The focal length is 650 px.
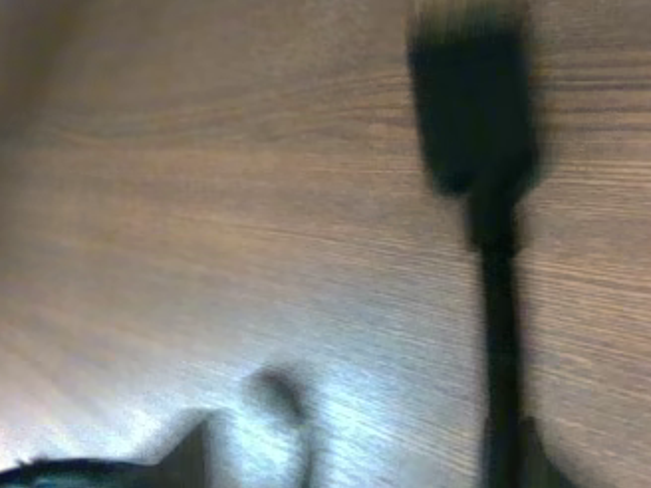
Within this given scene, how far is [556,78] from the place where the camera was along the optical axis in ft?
0.989

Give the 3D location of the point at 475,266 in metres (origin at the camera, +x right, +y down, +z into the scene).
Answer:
(0.077, 0.011, 0.326)

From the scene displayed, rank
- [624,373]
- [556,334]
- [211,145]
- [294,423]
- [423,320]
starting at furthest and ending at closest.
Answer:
[211,145] > [294,423] > [423,320] > [556,334] > [624,373]

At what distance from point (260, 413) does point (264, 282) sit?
0.283 ft

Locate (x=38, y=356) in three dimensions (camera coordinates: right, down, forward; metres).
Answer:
(-0.299, 0.117, 0.701)

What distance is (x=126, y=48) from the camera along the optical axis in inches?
24.76

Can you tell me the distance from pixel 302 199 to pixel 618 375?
8.84 inches

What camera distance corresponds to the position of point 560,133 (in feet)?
0.977

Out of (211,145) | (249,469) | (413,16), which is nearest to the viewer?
(413,16)

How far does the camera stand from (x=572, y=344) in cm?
28.7

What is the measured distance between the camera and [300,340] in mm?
415

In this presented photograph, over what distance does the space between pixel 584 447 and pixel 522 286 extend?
0.248 ft

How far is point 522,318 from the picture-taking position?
1.000 feet

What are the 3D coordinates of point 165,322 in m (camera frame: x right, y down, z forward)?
(-0.127, 0.062, 0.529)

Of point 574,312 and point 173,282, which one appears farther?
point 173,282

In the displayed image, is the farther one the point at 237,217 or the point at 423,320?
the point at 237,217

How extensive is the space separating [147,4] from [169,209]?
0.690ft

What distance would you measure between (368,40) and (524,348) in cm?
20.9

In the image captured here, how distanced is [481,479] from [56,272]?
0.522 m

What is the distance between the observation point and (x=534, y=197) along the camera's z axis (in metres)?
0.305

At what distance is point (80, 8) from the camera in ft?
2.355

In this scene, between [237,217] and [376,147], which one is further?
[237,217]

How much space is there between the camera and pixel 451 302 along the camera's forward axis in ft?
1.098
